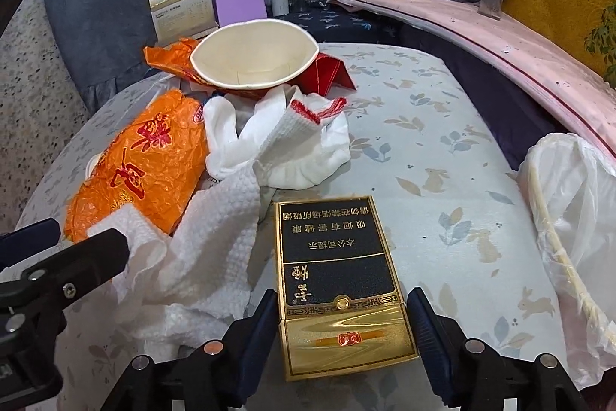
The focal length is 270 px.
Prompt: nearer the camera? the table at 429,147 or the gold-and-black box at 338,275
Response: the gold-and-black box

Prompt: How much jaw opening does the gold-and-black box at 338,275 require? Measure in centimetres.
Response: 5.1 cm

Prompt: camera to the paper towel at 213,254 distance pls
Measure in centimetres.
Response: 11.3 cm

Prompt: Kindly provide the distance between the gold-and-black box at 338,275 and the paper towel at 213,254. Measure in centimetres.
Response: 5.9 cm

